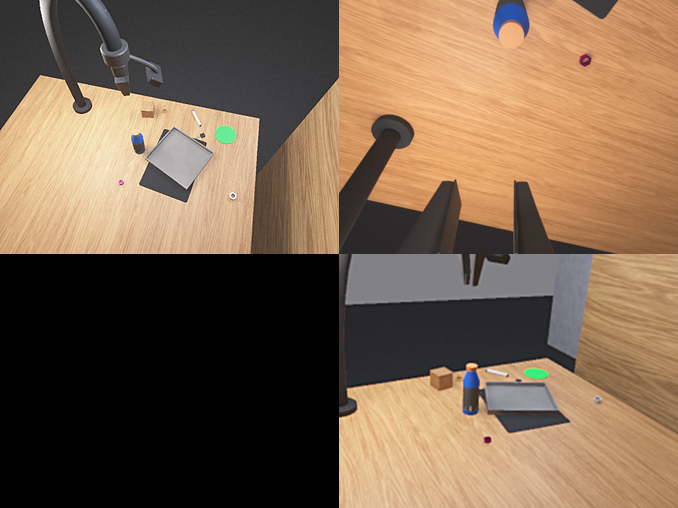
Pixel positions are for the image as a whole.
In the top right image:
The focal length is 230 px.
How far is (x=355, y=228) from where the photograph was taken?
2114 millimetres

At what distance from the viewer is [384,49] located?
437mm

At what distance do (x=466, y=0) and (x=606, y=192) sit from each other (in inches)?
24.48

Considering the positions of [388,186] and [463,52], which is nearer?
[463,52]

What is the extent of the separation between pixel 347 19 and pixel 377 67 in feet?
0.293

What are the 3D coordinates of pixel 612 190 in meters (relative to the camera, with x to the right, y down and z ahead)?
(0.305, 0.186, 0.687)

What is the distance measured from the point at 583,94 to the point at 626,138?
176 mm

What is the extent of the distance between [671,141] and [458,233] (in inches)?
80.27

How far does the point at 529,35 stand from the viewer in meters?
0.422

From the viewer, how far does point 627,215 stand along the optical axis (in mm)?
767

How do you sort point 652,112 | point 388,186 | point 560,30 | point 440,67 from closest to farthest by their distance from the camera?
point 560,30, point 440,67, point 652,112, point 388,186

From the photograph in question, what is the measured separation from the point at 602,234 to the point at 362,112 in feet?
2.786

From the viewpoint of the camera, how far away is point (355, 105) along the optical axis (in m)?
0.513

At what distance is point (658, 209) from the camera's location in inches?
29.34

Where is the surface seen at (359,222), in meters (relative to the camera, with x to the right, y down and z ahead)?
(-1.310, 0.840, 2.052)

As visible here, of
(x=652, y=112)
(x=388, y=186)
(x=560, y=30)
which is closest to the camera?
(x=560, y=30)

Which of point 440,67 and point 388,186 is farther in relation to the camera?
point 388,186

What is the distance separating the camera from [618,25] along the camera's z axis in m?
0.411

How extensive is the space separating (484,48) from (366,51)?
22.4 centimetres

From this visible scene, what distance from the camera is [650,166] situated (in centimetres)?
62.7

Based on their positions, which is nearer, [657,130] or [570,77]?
[570,77]

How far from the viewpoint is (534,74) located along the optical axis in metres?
0.468

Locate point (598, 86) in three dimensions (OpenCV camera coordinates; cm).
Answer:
(18.7, -8.4, 48.3)
